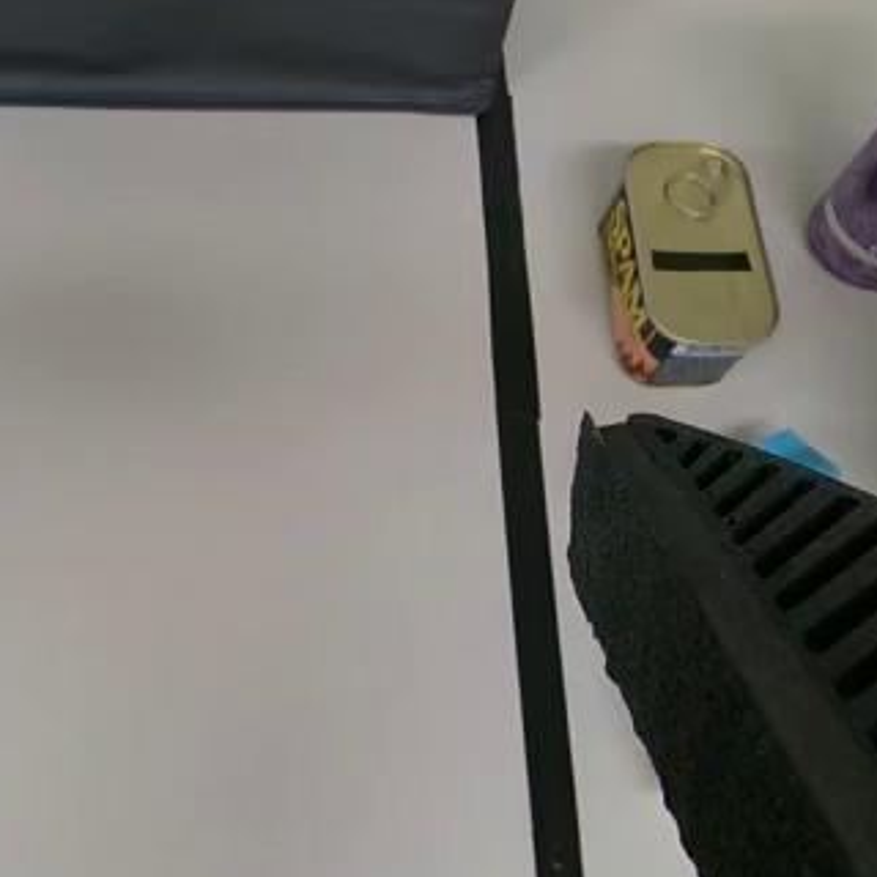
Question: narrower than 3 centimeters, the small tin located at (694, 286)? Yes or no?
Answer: No.

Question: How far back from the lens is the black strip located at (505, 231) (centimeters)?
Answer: 51.6 centimeters.

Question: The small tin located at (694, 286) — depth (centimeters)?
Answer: 45.1 centimeters.

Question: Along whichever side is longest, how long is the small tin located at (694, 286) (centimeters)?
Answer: 11.0 centimeters.

